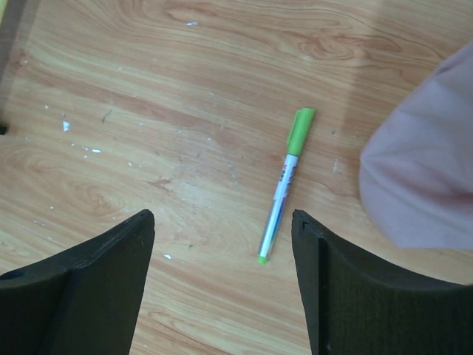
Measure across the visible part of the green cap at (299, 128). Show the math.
Actual span ≈ 4.0 cm
Endpoints: (292, 155), (306, 108)
Apparent span = √((306 − 292)² + (155 − 108)²) = 49 px
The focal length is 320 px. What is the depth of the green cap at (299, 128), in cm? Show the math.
Depth = focal length × actual span / apparent span = 320 × 4.0 / 49 = 26.1 cm
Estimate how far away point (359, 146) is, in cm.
26.8
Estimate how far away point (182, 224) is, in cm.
30.1
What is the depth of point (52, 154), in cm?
32.1
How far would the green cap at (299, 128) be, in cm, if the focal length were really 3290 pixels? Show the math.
Depth = focal length × actual span / apparent span = 3290 × 4.0 / 49 = 268.6 cm
